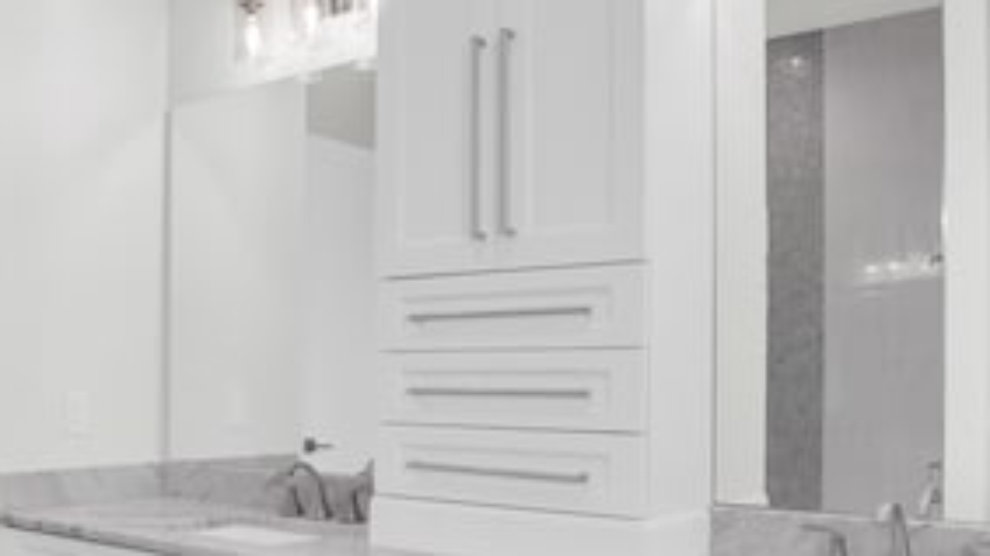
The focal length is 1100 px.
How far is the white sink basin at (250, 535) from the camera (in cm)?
244.7
